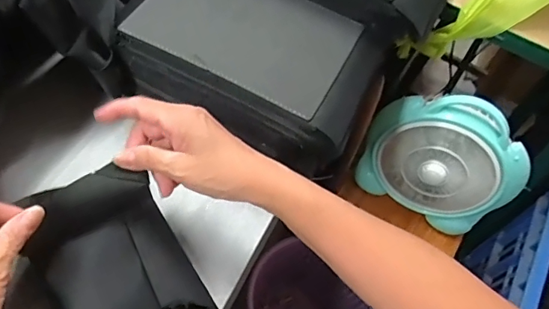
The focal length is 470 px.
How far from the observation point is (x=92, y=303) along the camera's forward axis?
370 mm

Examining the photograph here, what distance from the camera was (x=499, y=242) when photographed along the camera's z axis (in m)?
1.02

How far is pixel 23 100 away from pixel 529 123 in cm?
129.7

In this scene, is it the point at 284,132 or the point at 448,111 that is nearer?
the point at 284,132

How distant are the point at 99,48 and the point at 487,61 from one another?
1347 millimetres

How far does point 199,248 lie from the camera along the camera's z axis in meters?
0.47

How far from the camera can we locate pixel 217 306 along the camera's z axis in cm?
42.8

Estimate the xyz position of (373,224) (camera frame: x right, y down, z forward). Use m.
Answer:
(0.077, 0.056, 0.384)

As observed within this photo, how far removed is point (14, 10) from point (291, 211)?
29.0cm

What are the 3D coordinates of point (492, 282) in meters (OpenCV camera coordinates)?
(0.402, 0.240, 0.930)

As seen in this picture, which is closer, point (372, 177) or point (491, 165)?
point (491, 165)

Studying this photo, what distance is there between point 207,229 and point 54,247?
151 mm

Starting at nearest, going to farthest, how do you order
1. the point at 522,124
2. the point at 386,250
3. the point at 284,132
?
the point at 386,250 → the point at 284,132 → the point at 522,124

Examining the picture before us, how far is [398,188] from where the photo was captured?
2.890ft

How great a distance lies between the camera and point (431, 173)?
2.574 ft

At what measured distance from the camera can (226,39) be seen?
0.48 metres

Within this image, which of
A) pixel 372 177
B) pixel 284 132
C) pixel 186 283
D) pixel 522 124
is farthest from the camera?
pixel 522 124

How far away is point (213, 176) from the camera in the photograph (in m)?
0.37

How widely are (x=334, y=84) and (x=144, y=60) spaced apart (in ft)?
0.66

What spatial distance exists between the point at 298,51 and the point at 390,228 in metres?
0.21

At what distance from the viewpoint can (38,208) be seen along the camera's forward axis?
346 millimetres

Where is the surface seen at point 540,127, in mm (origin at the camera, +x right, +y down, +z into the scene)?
(651, -66, 1249)
